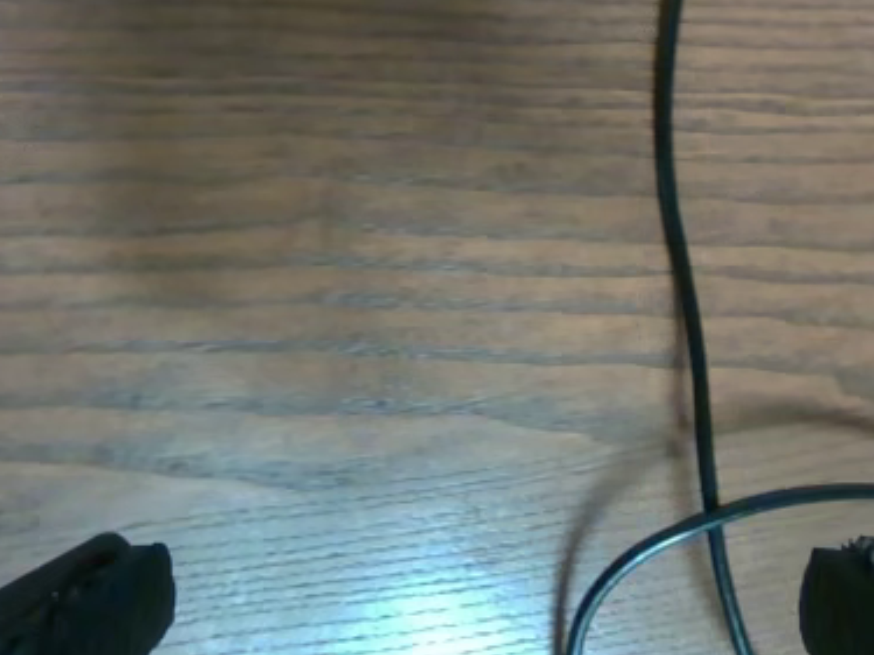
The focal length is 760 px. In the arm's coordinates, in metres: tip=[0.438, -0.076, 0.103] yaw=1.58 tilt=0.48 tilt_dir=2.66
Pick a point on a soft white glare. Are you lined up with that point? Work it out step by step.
Soft white glare: at (406, 590)
Where the gripper would land: (391, 425)
Error right in the image ~ 0.004 m
Error up in the image ~ -0.045 m
Image right, in the arm's axes = (cos(yaw), sin(yaw)) = (cos(1.58), sin(1.58)) = (-0.009, 1.000)
Image up, in the arm's axes = (-sin(yaw), cos(yaw)) = (-1.000, -0.009)
Move = error right * image right + error up * image up = 0.004 * (-0.009, 1.000) + (-0.045) * (-1.000, -0.009) = (0.045, 0.004) m
New position = tip + move = (0.438, -0.076) + (0.045, 0.004) = (0.483, -0.072) m
Distance to move = sqrt(0.045**2 + 0.004**2) = 0.045 m
Lined up (within 0.02 m)? 0.045 >= 0.02, so no
